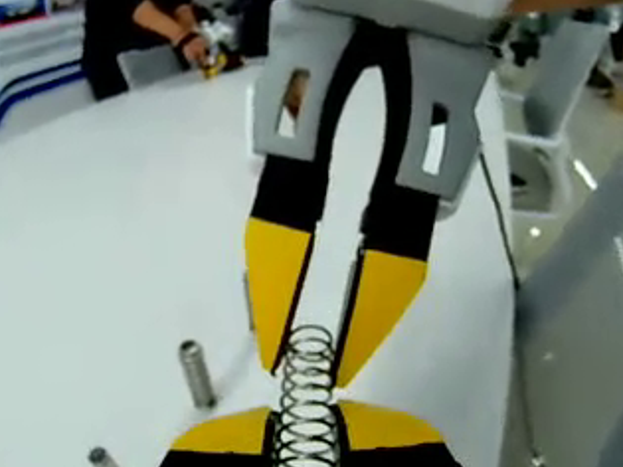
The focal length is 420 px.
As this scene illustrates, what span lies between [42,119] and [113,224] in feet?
7.004

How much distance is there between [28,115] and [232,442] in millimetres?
2536

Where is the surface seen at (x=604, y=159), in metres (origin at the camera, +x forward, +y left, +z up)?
(2.399, -2.071, 0.489)

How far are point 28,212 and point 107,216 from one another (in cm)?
15.4

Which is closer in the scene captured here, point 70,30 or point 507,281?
point 507,281

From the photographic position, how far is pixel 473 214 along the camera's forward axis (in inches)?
19.00

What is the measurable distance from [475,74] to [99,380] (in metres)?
0.315

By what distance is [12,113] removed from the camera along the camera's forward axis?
1.825 m

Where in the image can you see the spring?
[305, 400]

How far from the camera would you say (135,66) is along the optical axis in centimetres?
130.8

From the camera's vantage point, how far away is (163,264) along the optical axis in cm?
41.5

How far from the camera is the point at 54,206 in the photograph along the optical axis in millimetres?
538

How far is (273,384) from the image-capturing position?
0.935 feet

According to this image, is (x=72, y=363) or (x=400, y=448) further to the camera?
(x=72, y=363)

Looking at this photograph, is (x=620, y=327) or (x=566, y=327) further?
(x=566, y=327)

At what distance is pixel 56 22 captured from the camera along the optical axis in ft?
6.215

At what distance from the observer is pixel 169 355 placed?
12.13 inches

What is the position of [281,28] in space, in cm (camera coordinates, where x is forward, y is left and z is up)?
(13.5, 1.0, 7.2)
